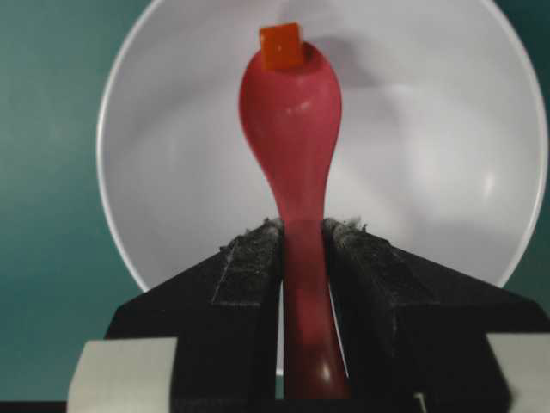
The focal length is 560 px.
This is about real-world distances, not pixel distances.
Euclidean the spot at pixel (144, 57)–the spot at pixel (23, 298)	0.15 m
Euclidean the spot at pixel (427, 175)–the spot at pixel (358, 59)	0.06 m
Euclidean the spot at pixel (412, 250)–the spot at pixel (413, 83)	0.07 m
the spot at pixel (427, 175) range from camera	0.22 m
